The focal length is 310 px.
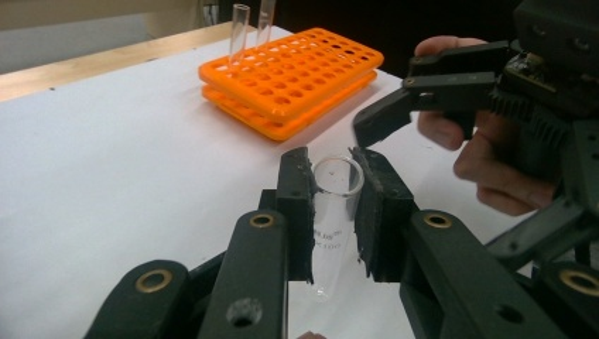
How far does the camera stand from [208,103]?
366 millimetres

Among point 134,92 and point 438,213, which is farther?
point 134,92

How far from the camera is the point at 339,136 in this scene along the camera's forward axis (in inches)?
14.08

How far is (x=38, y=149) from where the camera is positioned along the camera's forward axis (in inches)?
10.68

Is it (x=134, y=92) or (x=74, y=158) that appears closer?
(x=74, y=158)

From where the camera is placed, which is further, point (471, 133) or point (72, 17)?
point (72, 17)

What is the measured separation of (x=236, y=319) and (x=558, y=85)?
17.0 centimetres

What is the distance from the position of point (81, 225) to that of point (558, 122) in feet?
0.977

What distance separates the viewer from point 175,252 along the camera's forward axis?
22.0cm

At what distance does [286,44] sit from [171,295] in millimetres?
408

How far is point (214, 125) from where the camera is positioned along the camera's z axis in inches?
13.27

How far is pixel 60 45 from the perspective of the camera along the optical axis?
1.704m

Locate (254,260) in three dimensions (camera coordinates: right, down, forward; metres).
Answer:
(-0.009, 0.019, 0.062)

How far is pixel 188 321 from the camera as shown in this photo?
6.1cm

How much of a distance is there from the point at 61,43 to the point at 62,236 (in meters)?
2.073

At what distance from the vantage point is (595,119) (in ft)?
0.433

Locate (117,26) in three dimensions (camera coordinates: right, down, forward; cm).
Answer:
(-118.1, -93.6, 199.1)

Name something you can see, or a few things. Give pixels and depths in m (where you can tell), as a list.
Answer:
- orange rack (290,69): 0.363 m
- clear glass test tube (332,212)
